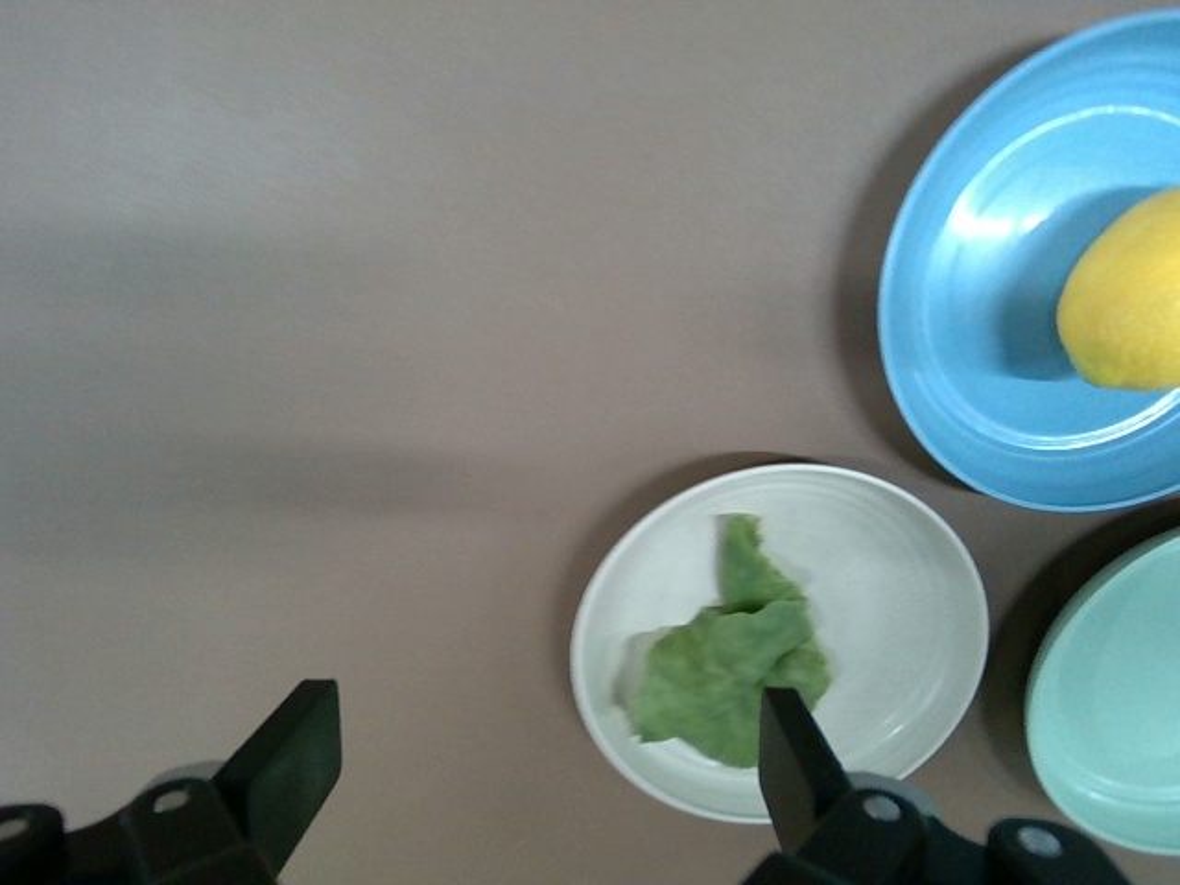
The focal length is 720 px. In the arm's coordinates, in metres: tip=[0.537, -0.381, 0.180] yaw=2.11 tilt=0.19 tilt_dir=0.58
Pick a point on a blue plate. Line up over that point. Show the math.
Blue plate: pixel (1072, 137)
Where the gripper would land: (570, 477)
Offset right in the image ≈ 0.205 m
Offset up in the image ≈ 0.144 m
Image right, in the arm's axes = (cos(yaw), sin(yaw)) = (cos(2.11), sin(2.11)) = (-0.513, 0.858)
Image up, in the arm's axes = (-sin(yaw), cos(yaw)) = (-0.858, -0.513)
Move = offset right · image right + offset up · image up = 0.205 · (-0.513, 0.858) + 0.144 · (-0.858, -0.513) = (-0.229, 0.102) m
Goal = tip + move = (0.537, -0.381) + (-0.229, 0.102) = (0.308, -0.279) m
Distance to move = √((-0.229)² + 0.102²) = 0.251 m
Lined up already (within 0.02 m)? 0.251 ≥ 0.02, so no
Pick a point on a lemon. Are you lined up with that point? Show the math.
Lemon: pixel (1120, 295)
Where the gripper would land: (570, 477)
Offset right in the image ≈ 0.199 m
Offset up in the image ≈ 0.085 m
Image right, in the arm's axes = (cos(yaw), sin(yaw)) = (cos(2.11), sin(2.11)) = (-0.513, 0.858)
Image up, in the arm's axes = (-sin(yaw), cos(yaw)) = (-0.858, -0.513)
Move = offset right · image right + offset up · image up = 0.199 · (-0.513, 0.858) + 0.085 · (-0.858, -0.513) = (-0.175, 0.127) m
Goal = tip + move = (0.537, -0.381) + (-0.175, 0.127) = (0.362, -0.254) m
Distance to move = √((-0.175)² + 0.127²) = 0.216 m
Lined up (within 0.02 m)? 0.216 ≥ 0.02, so no
